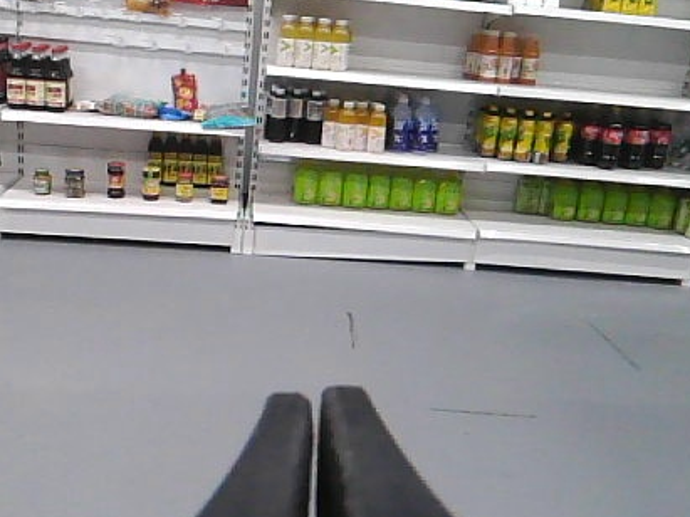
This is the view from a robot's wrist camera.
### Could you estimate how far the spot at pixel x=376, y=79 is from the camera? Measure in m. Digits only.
3.08

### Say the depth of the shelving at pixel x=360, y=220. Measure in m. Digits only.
3.21

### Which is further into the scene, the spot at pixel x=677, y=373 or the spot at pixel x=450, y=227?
spot at pixel x=450, y=227

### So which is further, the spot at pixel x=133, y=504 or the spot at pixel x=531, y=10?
spot at pixel x=531, y=10

